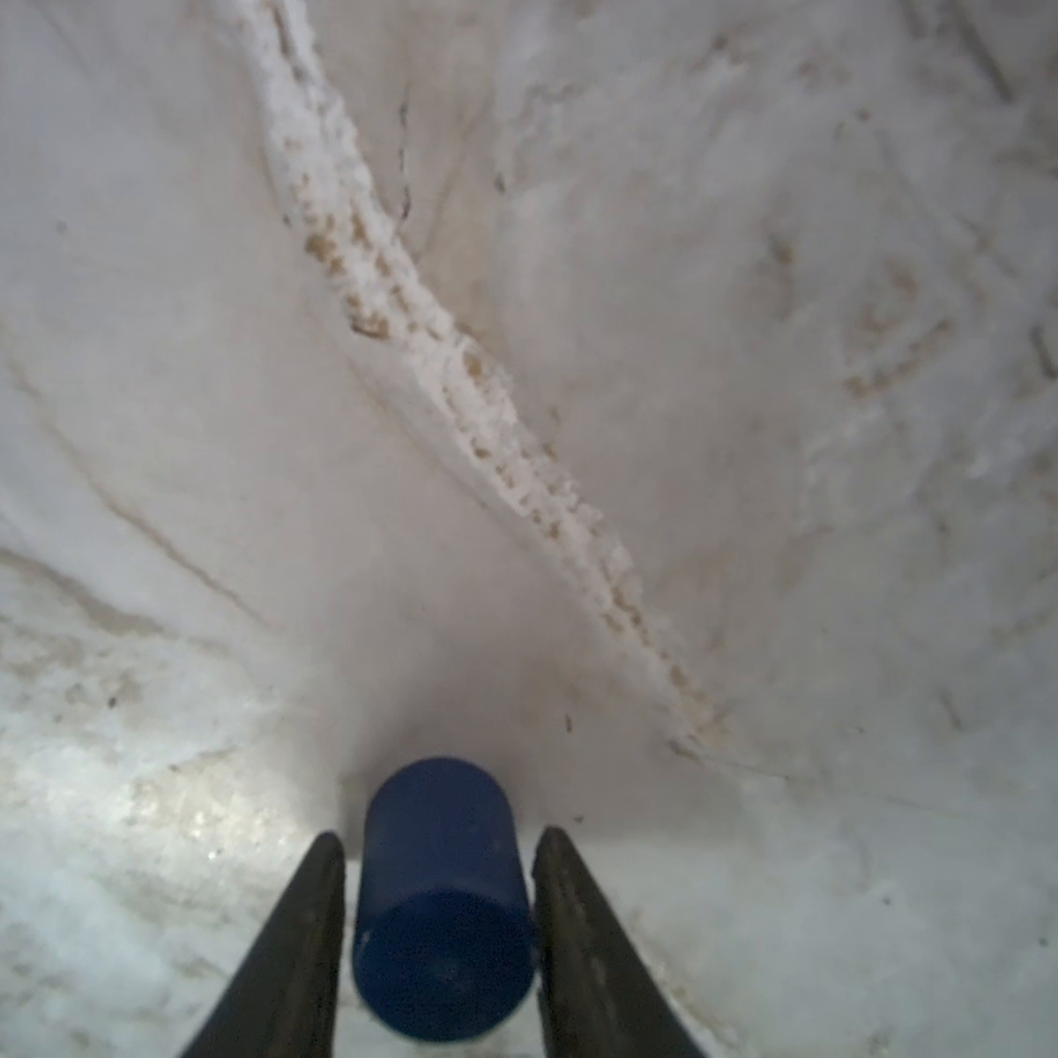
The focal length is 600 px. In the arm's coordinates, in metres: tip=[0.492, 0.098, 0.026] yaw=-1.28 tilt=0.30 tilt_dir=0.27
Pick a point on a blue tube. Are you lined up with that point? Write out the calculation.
Blue tube: at (445, 935)
Spot straight below the gripper: (433, 862)
Offset right in the picture ~ 0.001 m
Offset up in the picture ~ 0.004 m
Picture right, in the arm's axes = (cos(yaw), sin(yaw)) = (cos(-1.28), sin(-1.28)) = (0.287, -0.958)
Picture up, in the arm's axes = (-sin(yaw), cos(yaw)) = (0.958, 0.287)
Move = offset right * picture right + offset up * picture up = 0.001 * (0.287, -0.958) + 0.004 * (0.958, 0.287) = (0.004, 0.000) m
Target = tip + move = (0.492, 0.098) + (0.004, 0.000) = (0.496, 0.098) m
Distance to move = sqrt(0.004**2 + 0.000**2) = 0.004 m
Lined up (within 0.02 m)? 0.004 < 0.02, so yes
